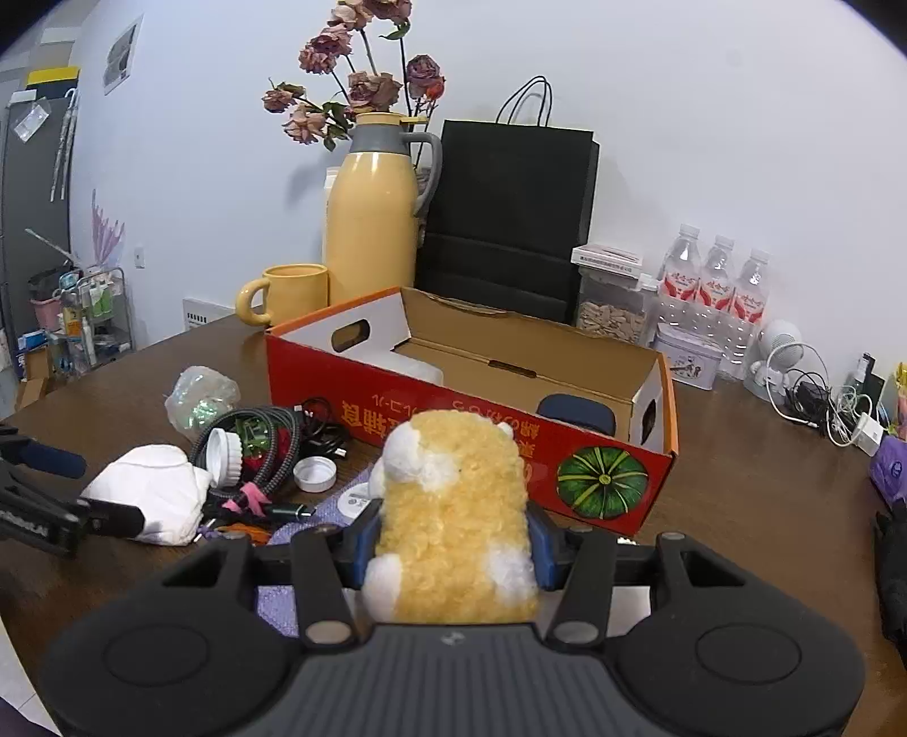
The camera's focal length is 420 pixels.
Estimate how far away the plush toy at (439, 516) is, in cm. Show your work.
Actual span ~ 3.8 cm
Opposite edges: (381, 516), (525, 516)
Span in pixels = 525 - 381 = 144 px
Depth = focal length * actual span / span in pixels = 420 * 3.8 / 144 = 11.1 cm
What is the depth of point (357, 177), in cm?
51.2
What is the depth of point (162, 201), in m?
1.07
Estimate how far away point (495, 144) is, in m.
0.56
